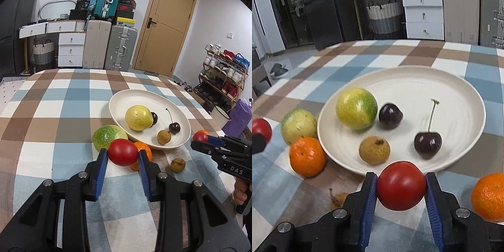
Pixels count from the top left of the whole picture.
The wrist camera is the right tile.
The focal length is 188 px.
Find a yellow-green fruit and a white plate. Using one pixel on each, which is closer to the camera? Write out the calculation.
Yellow-green fruit: at (356, 108), depth ≈ 19.1 cm
White plate: at (464, 93), depth ≈ 23.3 cm
Comparison: 19.1 < 23.3
Closer to the camera: yellow-green fruit
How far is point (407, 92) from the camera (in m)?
0.268
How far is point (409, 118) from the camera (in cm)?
22.9
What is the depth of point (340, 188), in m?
0.173
